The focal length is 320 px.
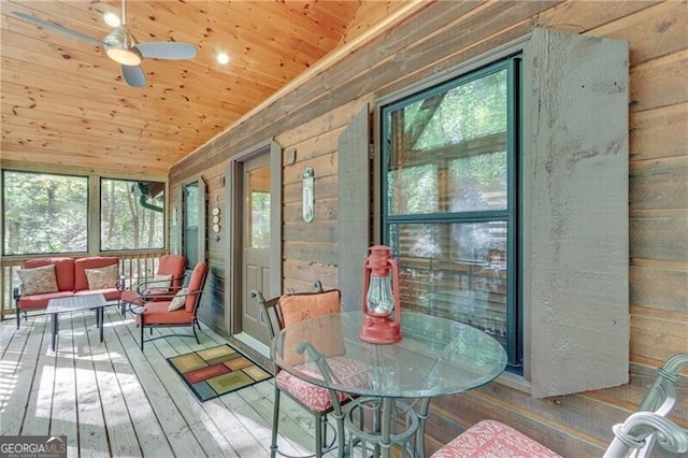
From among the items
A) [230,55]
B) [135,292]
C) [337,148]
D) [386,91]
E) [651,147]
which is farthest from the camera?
[135,292]

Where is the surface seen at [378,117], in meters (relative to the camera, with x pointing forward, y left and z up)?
(1.99, -0.22, 0.69)

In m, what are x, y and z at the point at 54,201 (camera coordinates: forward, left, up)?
(5.06, 4.60, 0.43)

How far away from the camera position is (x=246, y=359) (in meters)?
3.29

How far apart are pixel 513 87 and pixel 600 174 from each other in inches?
20.3

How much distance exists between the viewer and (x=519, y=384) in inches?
51.8

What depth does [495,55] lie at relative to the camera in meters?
1.41

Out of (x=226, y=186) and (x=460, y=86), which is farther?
(x=226, y=186)

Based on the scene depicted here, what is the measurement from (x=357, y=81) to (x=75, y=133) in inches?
168

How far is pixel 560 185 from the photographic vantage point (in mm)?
1165

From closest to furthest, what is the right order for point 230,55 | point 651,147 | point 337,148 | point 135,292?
point 651,147
point 337,148
point 230,55
point 135,292

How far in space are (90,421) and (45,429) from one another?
24cm

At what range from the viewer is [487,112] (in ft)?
4.91

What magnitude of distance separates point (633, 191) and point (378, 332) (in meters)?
1.06

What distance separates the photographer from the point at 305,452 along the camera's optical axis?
6.23 feet

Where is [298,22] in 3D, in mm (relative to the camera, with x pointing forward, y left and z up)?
(2668, 382, 1732)

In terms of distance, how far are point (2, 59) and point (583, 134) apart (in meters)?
4.47

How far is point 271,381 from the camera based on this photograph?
2.82 m

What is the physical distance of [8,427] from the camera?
208cm

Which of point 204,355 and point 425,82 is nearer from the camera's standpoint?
point 425,82

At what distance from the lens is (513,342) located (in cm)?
139

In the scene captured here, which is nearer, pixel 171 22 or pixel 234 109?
pixel 171 22

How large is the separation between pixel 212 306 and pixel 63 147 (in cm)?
321
